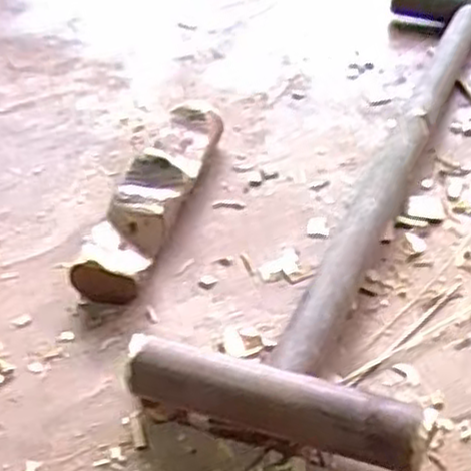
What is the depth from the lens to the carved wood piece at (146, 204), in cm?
86.6
